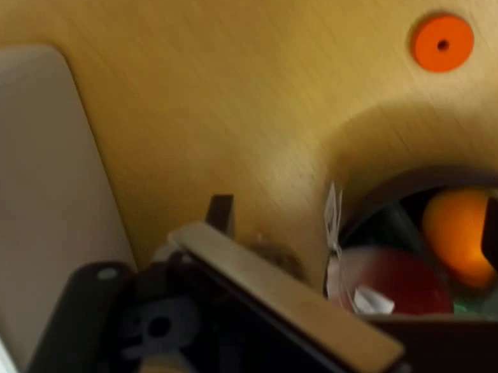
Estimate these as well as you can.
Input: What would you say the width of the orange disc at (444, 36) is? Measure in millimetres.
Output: ~37 millimetres
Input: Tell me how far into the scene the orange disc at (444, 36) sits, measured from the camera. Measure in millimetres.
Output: ~286 millimetres
